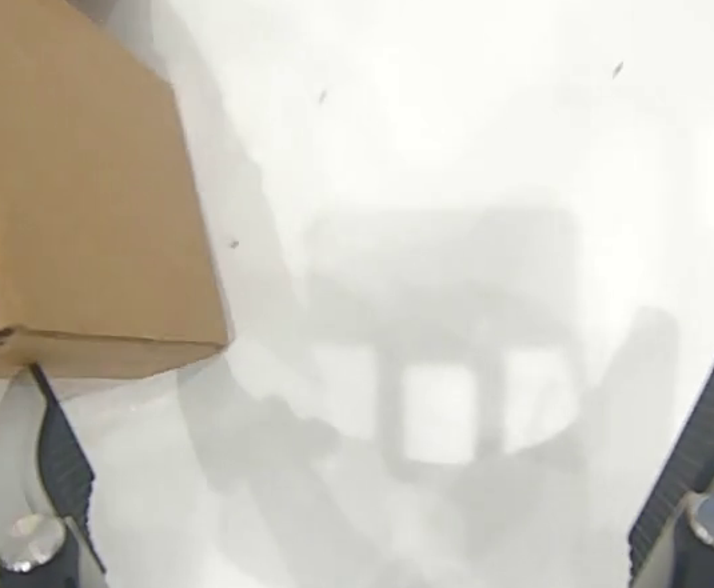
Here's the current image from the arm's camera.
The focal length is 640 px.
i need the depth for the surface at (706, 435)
It's about 0.085m away.

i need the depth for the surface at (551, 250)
It's about 0.164m away.

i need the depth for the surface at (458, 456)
It's about 0.162m away.

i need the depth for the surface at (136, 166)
It's about 0.152m away.

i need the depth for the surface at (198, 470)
It's about 0.174m away.

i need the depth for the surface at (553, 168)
It's about 0.166m away.

